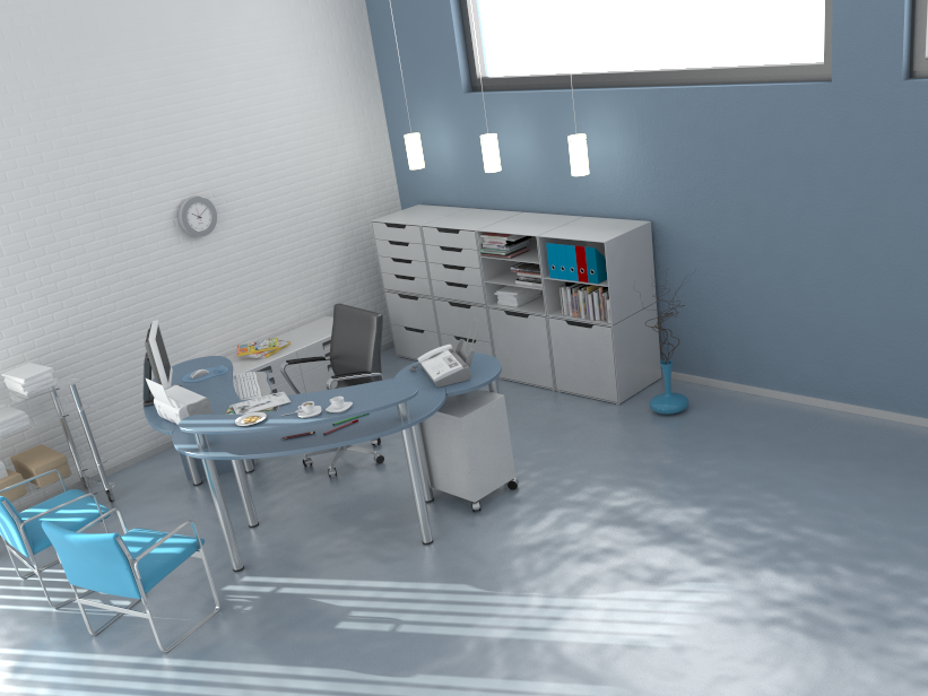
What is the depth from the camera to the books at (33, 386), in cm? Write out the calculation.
Edges: (4, 382), (56, 381)
Real size across the view ~ 31.8 cm
Apparent size = sqrt((56 - 4)**2 + (382 - 381)**2) = 52 px
Focal length ~ 1000 px
Depth = focal length * real size / apparent size = 1000 * 31.8 / 52 = 611.5 cm
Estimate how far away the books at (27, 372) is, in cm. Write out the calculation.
Edges: (3, 377), (52, 367)
Real size across the view ~ 30.6 cm
Apparent size = sqrt((52 - 3)**2 + (377 - 367)**2) = 50 px
Depth = focal length * real size / apparent size = 1000 * 30.6 / 50 = 612.0 cm
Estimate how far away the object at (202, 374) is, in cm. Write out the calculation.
Edges: (182, 379), (227, 369)
Real size across the view ~ 28.8 cm
Apparent size = sqrt((227 - 182)**2 + (379 - 369)**2) = 46 px
Depth = focal length * real size / apparent size = 1000 * 28.8 / 46 = 626.1 cm
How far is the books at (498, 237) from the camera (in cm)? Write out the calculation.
Edges: (480, 236), (521, 239)
Real size across the view ~ 29.1 cm
Apparent size = sqrt((521 - 480)**2 + (239 - 236)**2) = 41 px
Depth = focal length * real size / apparent size = 1000 * 29.1 / 41 = 709.8 cm
